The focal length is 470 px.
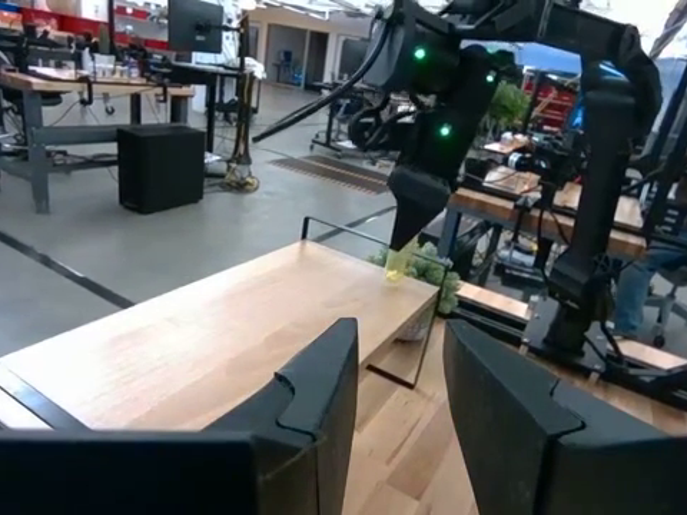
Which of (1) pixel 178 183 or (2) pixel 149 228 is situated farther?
(1) pixel 178 183

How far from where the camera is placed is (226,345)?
38.5 centimetres

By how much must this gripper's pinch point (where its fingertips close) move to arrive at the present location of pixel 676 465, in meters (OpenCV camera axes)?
(0.012, -0.002, -0.072)

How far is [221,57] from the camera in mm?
4179

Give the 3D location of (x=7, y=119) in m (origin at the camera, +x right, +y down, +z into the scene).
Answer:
(-2.433, -1.003, 3.469)

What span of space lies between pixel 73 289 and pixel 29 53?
1.85m

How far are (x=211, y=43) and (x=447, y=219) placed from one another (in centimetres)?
307.8

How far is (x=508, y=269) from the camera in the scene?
2695mm

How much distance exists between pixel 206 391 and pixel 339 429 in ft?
0.94

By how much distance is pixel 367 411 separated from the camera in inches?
21.59

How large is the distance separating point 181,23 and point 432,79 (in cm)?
397.1

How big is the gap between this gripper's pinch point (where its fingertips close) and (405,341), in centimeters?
61.2

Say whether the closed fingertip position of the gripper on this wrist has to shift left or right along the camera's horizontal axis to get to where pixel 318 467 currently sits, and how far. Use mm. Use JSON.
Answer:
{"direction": "left", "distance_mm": 19}

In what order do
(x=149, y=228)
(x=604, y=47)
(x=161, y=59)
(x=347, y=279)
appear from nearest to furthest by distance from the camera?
(x=604, y=47)
(x=347, y=279)
(x=149, y=228)
(x=161, y=59)

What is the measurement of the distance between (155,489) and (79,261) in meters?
2.87

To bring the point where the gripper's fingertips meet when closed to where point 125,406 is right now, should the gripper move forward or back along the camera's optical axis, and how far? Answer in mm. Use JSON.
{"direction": "forward", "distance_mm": 201}

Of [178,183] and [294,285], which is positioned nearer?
[294,285]

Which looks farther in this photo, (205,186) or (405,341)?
(205,186)

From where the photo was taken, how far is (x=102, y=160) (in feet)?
11.55

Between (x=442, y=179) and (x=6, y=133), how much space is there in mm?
4041

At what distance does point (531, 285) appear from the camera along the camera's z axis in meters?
2.64

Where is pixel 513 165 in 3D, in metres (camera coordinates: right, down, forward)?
(0.639, -0.346, 1.710)

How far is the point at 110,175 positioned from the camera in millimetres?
3975

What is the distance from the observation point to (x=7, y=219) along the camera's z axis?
113.35 inches

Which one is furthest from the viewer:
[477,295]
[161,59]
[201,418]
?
[161,59]

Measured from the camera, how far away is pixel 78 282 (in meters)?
2.34

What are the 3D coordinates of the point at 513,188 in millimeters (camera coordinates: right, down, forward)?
(694, -283, 1857)
